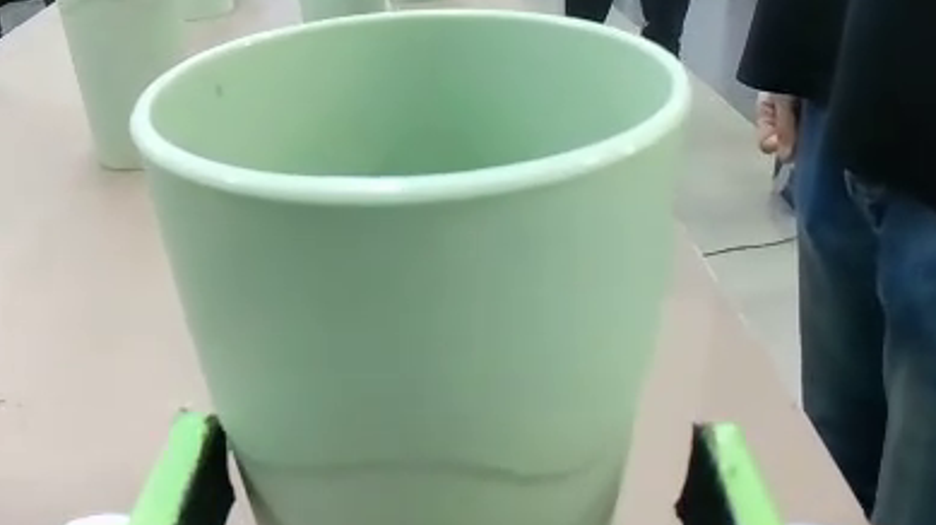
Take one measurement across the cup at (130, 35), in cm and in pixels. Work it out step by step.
Physical size ≈ 7.3 cm
Edge pixels: (67, 45), (182, 28)
Size in the image = √((182 - 67)² + (45 - 28)²) = 116 px
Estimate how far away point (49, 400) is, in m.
0.32
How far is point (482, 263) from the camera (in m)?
0.10
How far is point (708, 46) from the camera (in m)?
4.04
